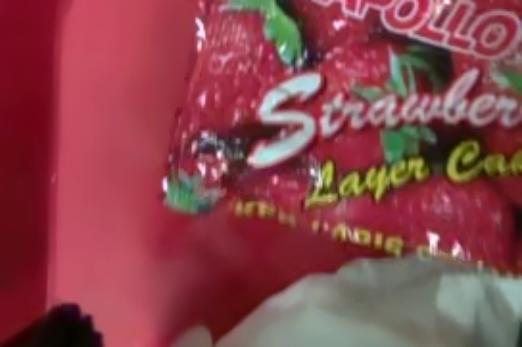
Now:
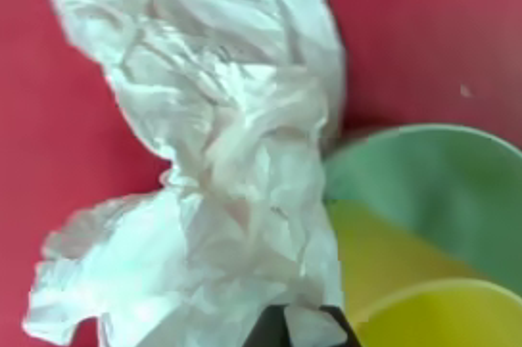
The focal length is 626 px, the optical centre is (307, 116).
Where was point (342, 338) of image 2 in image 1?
on the gripper
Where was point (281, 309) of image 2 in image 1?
on the gripper
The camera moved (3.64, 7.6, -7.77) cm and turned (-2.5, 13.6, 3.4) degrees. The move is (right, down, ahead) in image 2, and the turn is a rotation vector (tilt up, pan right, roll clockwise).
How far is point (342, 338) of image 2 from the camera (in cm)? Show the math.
Same point in image 1: it moves with the camera, so can't triangulate
Depth by eye ≈ 7.9 cm
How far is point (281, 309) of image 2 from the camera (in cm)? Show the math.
Same point in image 1: it moves with the camera, so can't triangulate
Depth by eye ≈ 8.9 cm
